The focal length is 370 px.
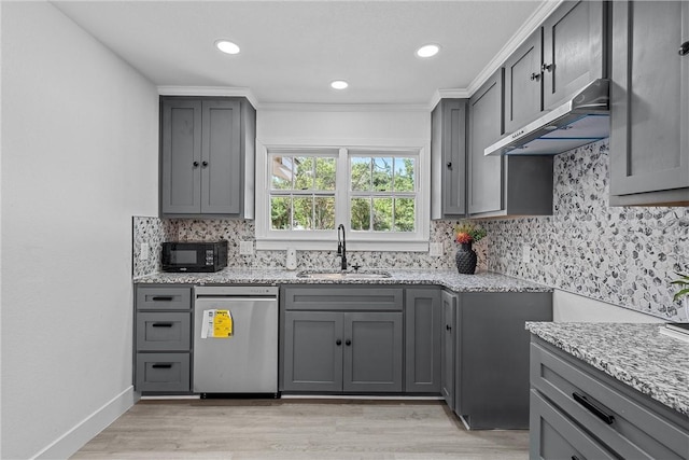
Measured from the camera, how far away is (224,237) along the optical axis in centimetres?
345

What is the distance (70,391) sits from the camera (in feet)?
6.82

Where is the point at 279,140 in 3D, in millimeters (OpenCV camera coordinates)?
(-604, -828, 3412)

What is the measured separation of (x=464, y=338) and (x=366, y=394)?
3.10 ft

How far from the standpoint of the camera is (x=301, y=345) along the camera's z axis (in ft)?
9.12

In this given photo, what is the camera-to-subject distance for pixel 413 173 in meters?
3.55

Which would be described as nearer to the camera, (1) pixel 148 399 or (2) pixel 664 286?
(2) pixel 664 286

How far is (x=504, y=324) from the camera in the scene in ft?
7.86

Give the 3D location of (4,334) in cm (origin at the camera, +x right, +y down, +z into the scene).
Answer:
(-154, 47, 167)

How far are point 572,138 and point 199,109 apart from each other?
8.97ft

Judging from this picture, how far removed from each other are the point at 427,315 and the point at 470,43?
187 centimetres

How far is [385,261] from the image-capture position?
345 centimetres

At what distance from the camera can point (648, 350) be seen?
1.16m

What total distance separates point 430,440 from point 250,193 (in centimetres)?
236

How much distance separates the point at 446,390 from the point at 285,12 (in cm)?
263

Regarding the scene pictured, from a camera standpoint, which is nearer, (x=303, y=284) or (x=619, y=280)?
(x=619, y=280)

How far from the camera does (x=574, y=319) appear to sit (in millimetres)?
2176

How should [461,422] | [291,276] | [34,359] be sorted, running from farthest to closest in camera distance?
[291,276] → [461,422] → [34,359]

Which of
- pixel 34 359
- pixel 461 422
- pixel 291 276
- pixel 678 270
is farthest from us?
pixel 291 276

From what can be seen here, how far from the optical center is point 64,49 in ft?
6.66

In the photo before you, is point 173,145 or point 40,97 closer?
point 40,97

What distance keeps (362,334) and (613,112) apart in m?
2.06

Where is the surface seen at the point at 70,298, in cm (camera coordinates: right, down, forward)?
(-154, 39, 207)
